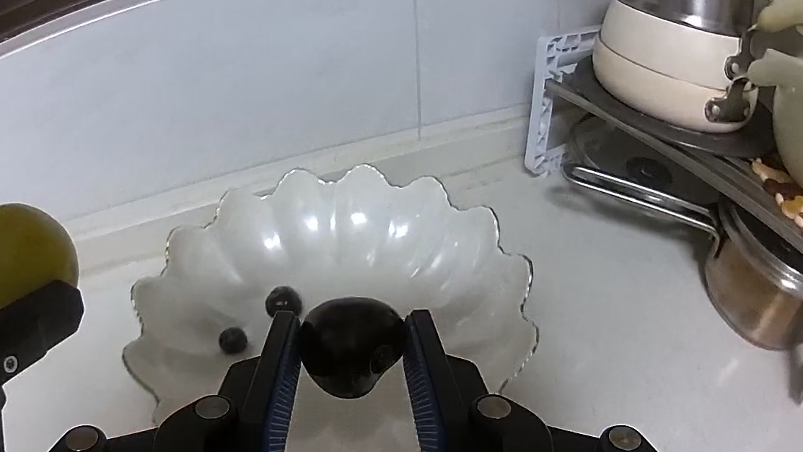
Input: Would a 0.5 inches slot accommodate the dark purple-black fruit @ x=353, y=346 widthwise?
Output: no
